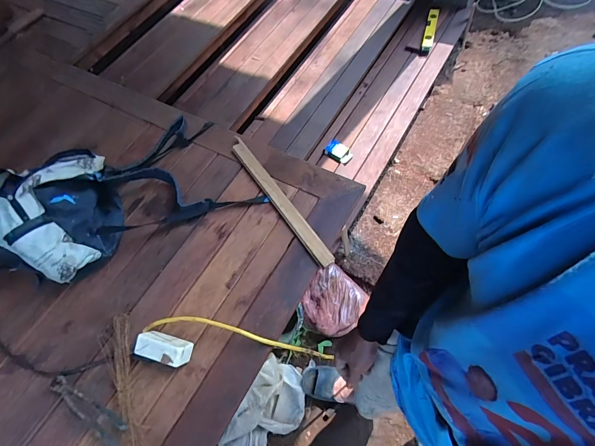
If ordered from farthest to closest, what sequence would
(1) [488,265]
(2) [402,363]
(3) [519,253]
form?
(2) [402,363] > (1) [488,265] > (3) [519,253]

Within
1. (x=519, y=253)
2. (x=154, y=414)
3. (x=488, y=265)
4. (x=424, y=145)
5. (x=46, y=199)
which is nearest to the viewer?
(x=519, y=253)

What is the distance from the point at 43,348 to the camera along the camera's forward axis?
2.438 feet

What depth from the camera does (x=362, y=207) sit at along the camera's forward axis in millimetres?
1435

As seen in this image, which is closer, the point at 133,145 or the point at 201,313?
the point at 201,313

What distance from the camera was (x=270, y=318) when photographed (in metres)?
0.717

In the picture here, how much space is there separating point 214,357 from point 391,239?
91.2 centimetres

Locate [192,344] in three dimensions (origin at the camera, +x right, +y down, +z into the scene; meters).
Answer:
(-0.223, 0.257, 0.698)

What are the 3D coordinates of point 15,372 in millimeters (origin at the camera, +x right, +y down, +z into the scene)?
(-615, 326, 720)

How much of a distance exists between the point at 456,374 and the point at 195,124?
90.9 centimetres

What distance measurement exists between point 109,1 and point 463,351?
5.172 feet

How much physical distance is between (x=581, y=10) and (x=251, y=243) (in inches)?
80.37

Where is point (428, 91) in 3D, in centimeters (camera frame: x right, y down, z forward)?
(63.8, -63.8, 160.3)

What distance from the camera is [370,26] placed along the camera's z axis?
62.30 inches

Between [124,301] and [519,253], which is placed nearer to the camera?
[519,253]

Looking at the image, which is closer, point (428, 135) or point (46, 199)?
point (46, 199)

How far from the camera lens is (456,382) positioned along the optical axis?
1.115 feet

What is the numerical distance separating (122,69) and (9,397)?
3.872 ft

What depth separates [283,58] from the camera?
1437 millimetres

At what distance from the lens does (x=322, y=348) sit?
1188mm

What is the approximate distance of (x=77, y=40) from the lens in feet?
3.984

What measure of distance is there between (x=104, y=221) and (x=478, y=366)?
2.873 feet

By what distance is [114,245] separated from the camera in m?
0.803
